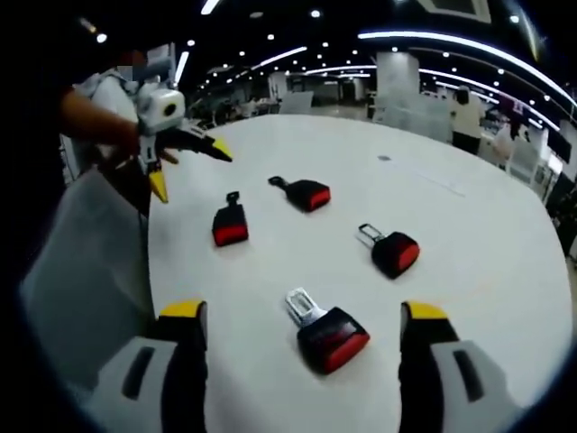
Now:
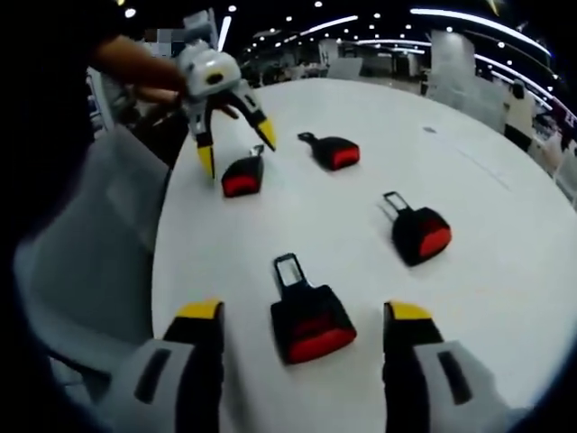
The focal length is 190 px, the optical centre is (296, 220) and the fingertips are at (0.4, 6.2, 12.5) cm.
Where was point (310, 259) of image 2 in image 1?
[314, 291]
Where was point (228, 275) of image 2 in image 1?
[242, 317]
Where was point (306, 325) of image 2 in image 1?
[332, 339]
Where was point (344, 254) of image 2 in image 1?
[339, 281]
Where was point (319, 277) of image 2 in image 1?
[328, 304]
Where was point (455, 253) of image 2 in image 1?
[426, 265]
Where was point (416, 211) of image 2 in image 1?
[388, 236]
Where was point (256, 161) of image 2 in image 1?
[239, 210]
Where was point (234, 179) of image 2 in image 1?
[224, 229]
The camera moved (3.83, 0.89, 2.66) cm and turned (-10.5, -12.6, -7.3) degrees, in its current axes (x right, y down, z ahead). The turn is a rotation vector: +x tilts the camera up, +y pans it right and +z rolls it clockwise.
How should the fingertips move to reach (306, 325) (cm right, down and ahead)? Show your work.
Same point in image 1: (332, 339)
Lens distortion: significant, but it mostly cancels in the depth
Without the rotation = (332, 339) rotated by (10.5, 12.6, 7.3) degrees = (359, 306)
Parallax in x = 359 - 306 = 53 px
Pixels from centre = 359 - 296 = 63 px
Depth = (focal length * move right - pixels from centre * move ahead) / parallax = (190 * 3.83 - 63 * 2.66) / 53 = (727.7 - 167.58) / 53 = 560.12 / 53 = 10.6 cm
Right of the camera: about 0.7 cm
Down from the camera: about 6.5 cm
From the fingertips = (right, down, depth) - fingertips = (0.7, 6.5, 10.6) - (0.4, 6.2, 12.5) = (0.3, 0.3, -1.9) cm
If I closed now, would that point be between the fingertips? yes
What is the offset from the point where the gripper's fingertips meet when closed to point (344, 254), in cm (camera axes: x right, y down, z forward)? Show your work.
Same point in image 1: (339, 281)
Lens distortion: small
Without the rotation = (339, 281) rotated by (10.5, 12.6, 7.3) degrees = (376, 255)
Parallax in x = 376 - 344 = 32 px
Pixels from centre = 376 - 296 = 80 px
Depth = (focal length * move right - pixels from centre * move ahead) / parallax = (190 * 3.83 - 80 * 2.66) / 32 = (727.7 - 212.8) / 32 = 514.9 / 32 = 16.1 cm
Right of the camera: about 4.3 cm
Down from the camera: about 3.0 cm
From the fingertips = (right, down, depth) - fingertips = (4.3, 3.0, 16.1) - (0.4, 6.2, 12.5) = (3.9, -3.2, 3.6) cm
If I closed now, would that point be between the fingertips? no
